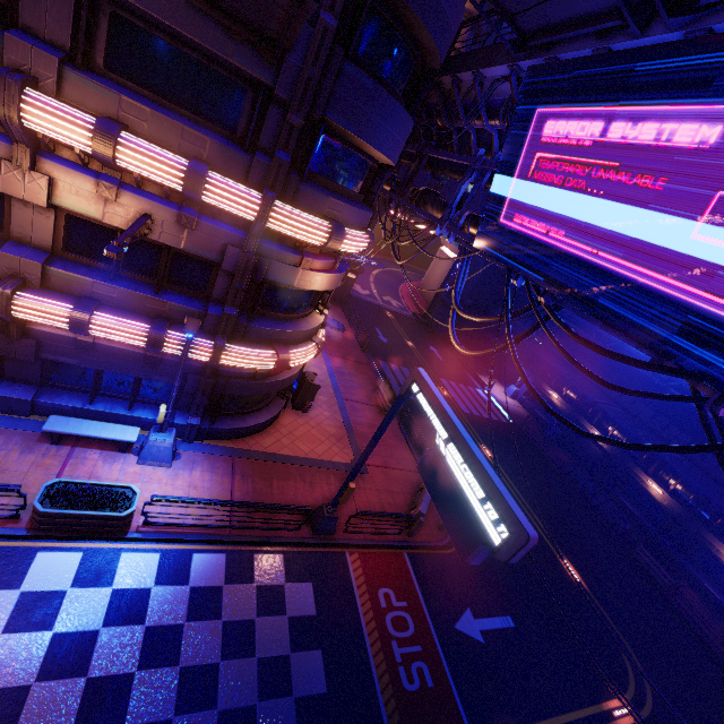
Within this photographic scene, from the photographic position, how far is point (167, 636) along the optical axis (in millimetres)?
8898

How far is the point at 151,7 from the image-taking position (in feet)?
24.9

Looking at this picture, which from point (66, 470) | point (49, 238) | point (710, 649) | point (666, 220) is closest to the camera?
point (666, 220)

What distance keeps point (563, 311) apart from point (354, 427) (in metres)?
23.3

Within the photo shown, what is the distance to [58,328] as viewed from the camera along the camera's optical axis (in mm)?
10039

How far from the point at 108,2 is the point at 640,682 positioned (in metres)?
26.8

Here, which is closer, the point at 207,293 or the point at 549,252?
the point at 549,252

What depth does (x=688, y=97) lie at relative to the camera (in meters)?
5.61

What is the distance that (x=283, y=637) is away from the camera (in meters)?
9.99

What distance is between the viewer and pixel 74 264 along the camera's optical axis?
10117 millimetres

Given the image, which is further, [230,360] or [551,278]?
[230,360]

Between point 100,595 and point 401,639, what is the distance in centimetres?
860

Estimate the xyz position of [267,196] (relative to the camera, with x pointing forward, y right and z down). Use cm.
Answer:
(938, -245, -429)

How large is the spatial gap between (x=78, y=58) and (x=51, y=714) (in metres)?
13.5

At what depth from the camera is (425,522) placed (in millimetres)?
15914

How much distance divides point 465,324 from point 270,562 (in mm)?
35053

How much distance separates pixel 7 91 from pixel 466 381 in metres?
32.4

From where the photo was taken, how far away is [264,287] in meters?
11.6

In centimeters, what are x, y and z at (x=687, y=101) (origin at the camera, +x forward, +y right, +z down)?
(562, 505, -405)

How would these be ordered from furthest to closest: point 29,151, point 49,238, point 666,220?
point 49,238 → point 29,151 → point 666,220

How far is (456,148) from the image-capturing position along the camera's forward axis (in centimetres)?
1518

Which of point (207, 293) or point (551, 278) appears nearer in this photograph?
point (551, 278)

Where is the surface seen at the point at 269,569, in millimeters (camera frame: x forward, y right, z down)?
(11352, -2891, 6509)
